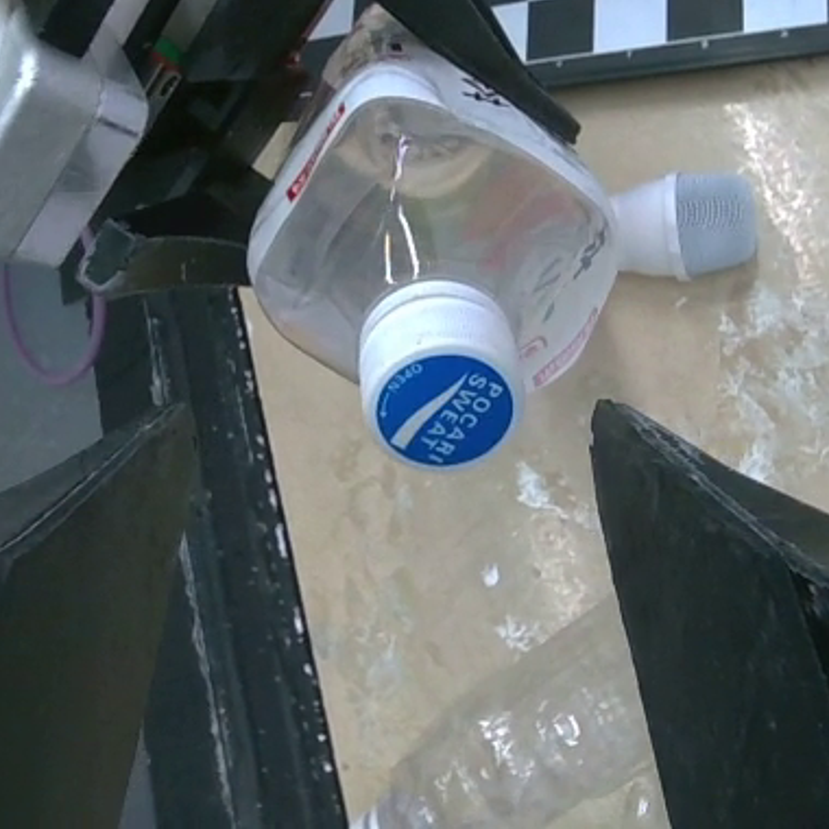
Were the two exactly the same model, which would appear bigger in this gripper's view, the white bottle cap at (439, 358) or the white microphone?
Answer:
the white bottle cap
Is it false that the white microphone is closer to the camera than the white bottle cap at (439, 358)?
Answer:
yes
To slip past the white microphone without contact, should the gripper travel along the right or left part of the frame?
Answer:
left
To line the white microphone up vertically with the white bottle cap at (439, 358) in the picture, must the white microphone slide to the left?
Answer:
yes
